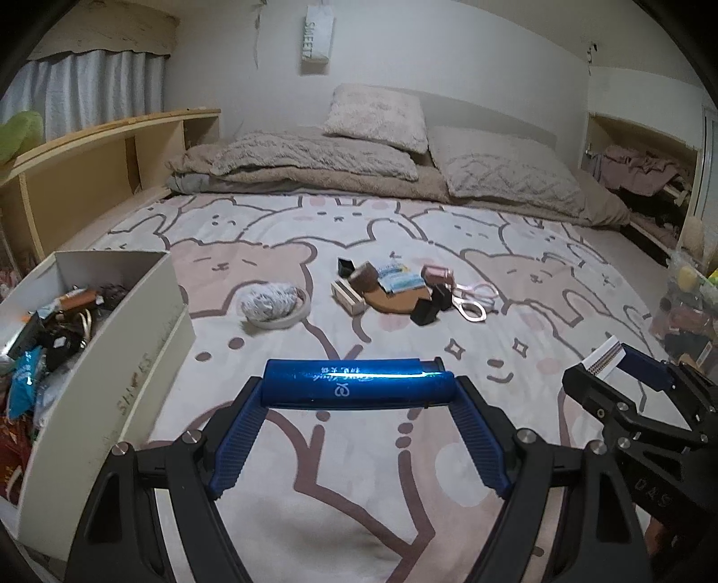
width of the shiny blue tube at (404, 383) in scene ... 2.1 cm
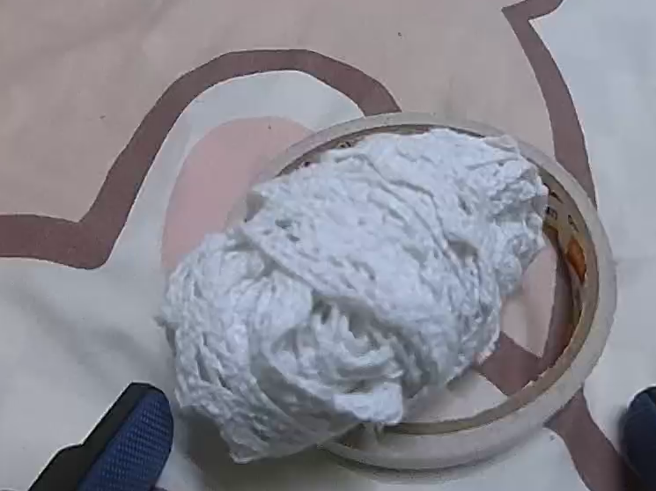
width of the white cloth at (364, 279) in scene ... 3.9 cm
